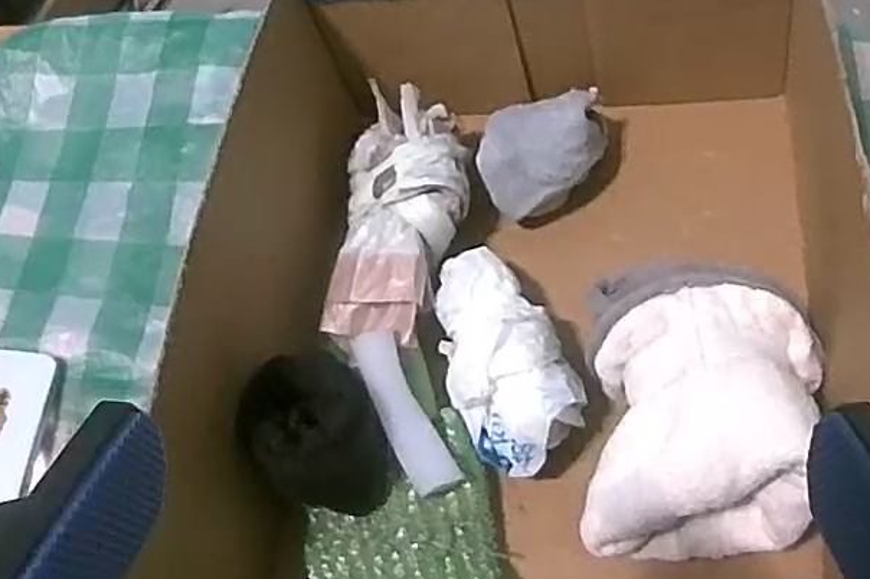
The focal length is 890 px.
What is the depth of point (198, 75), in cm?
48.1
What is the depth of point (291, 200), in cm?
36.6
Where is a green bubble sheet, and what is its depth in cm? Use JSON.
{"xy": [414, 578], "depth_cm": 29.3}
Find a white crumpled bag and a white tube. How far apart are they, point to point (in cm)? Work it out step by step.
White crumpled bag: at (509, 362), depth: about 31.3 cm
White tube: at (406, 419), depth: about 32.3 cm
Difference in the image plane: about 4.5 cm
Depth difference = 32.3 - 31.3 = 1.0 cm
Total distance = sqrt(difference in the image plane^2 + depth difference^2) = sqrt(4.5^2 + 1.0^2) = 4.6 cm
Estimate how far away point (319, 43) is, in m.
0.399
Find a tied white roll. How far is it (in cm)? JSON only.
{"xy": [399, 189], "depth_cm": 36.9}
